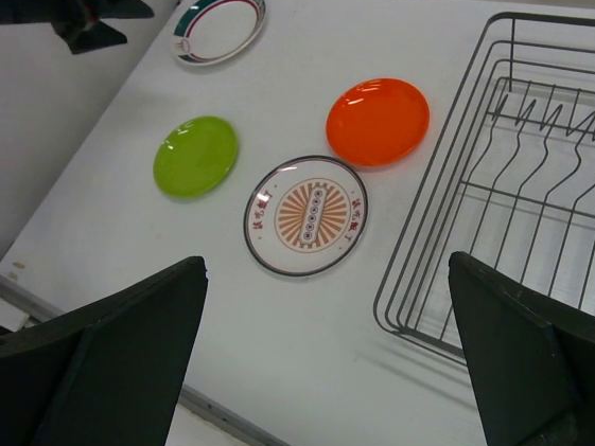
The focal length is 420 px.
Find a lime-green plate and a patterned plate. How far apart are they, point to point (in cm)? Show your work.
Lime-green plate: pixel (196, 155), depth ≈ 68.0 cm
Patterned plate: pixel (308, 210), depth ≈ 58.8 cm
Difference in the image plane ≈ 20.9 cm
Depth difference = 68.0 − 58.8 = 9.2 cm
Distance = √(difference in the image plane² + depth difference²) = √(20.9² + 9.2²) = 22.8 cm
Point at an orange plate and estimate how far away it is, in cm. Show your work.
Position in the image: (378, 121)
Edges: (327, 122), (427, 122)
Apparent size = 427 − 327 = 100 px
True size ≈ 14.8 cm
Distance from the camera = focal length × true size / apparent size = 420 × 14.8 / 100 = 62.2 cm
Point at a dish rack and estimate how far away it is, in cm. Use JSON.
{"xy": [549, 183], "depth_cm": 51.3}
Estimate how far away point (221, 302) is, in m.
0.566
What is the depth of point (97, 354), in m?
0.083
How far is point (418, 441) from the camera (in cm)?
43.9
